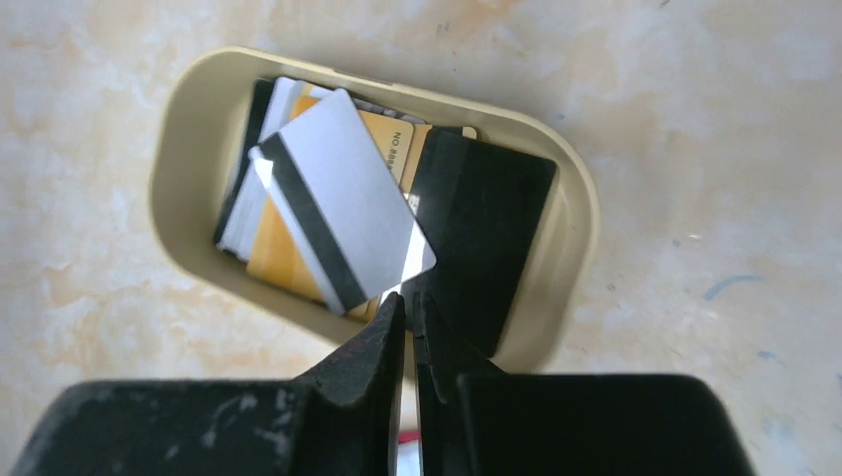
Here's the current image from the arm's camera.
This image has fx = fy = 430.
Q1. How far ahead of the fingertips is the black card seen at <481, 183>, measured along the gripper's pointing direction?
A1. ~1.9 inches

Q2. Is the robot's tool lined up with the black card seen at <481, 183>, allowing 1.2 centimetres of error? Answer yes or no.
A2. No

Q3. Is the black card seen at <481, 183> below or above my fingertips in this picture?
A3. Above

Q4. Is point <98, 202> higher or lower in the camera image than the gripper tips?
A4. Higher

